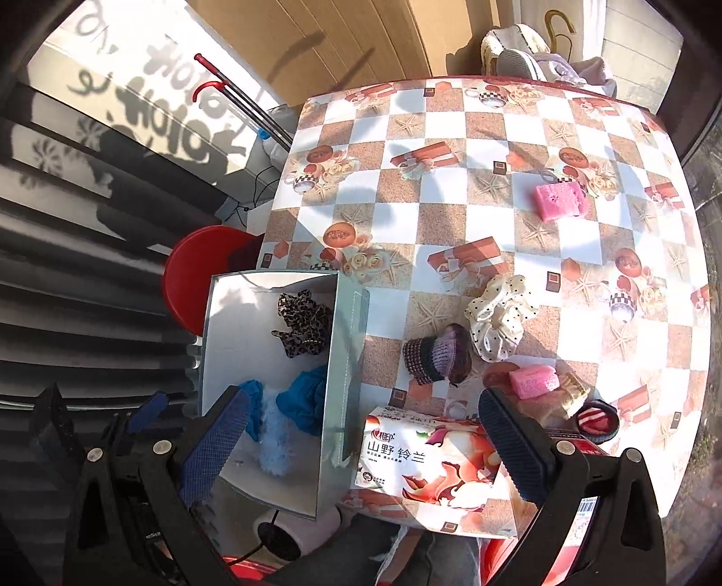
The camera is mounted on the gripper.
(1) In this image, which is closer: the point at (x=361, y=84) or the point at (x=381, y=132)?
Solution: the point at (x=381, y=132)
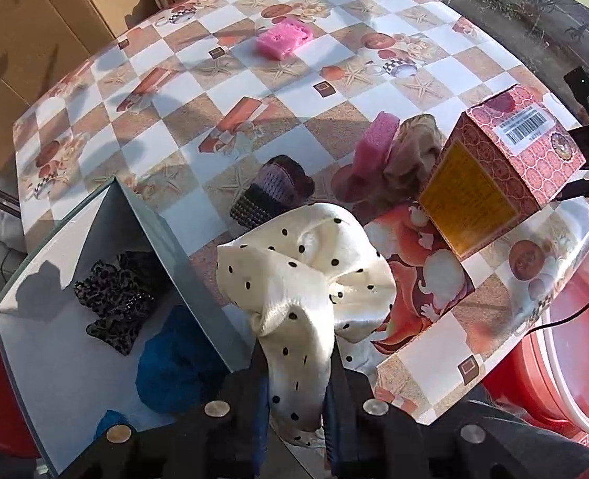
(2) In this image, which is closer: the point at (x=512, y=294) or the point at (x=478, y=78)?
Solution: the point at (x=512, y=294)
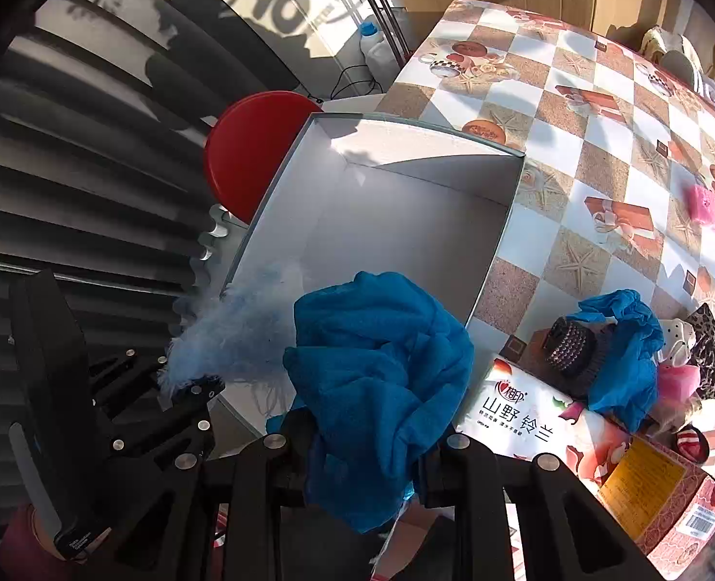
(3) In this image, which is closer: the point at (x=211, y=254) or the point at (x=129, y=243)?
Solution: the point at (x=129, y=243)
